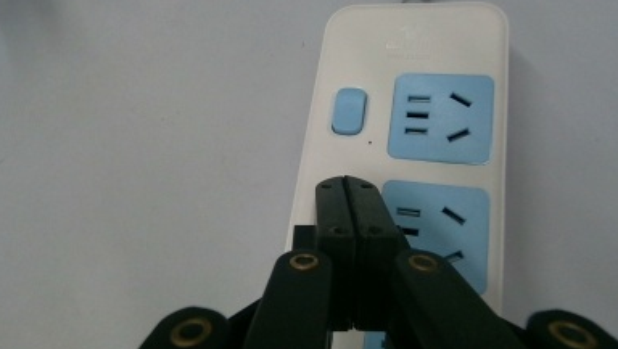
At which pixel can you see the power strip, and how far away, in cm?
<417, 147>, 12.2 centimetres
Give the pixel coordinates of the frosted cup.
Frosted cup not found
